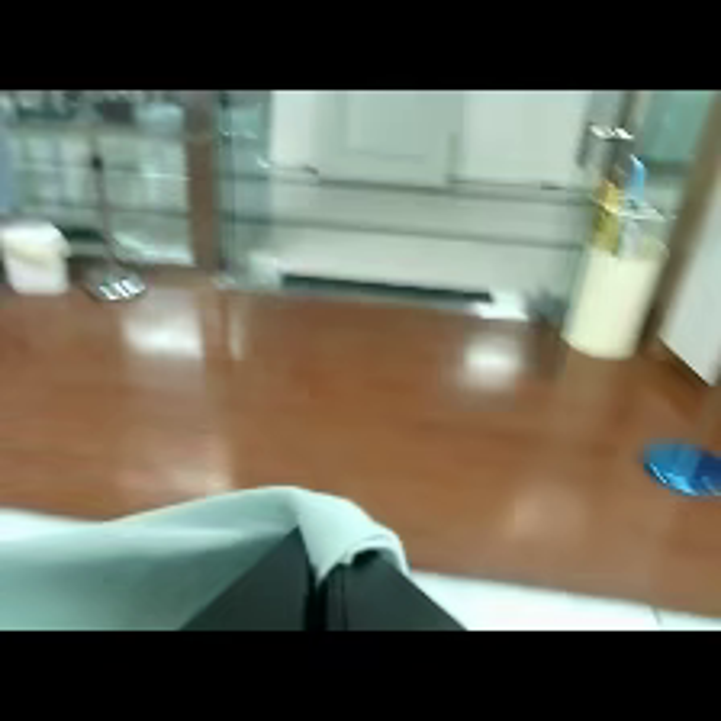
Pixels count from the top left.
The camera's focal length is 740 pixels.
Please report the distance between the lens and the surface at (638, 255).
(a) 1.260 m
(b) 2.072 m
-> (a)
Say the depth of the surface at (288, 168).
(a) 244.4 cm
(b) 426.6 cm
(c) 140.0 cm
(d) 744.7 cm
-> (c)
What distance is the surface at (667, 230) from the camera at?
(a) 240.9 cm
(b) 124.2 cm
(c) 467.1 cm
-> (b)
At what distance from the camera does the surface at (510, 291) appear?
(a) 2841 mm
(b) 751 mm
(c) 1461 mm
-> (c)
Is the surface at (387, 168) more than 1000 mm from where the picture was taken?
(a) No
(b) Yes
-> (b)
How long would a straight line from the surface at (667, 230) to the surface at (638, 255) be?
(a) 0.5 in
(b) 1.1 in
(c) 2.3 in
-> (c)
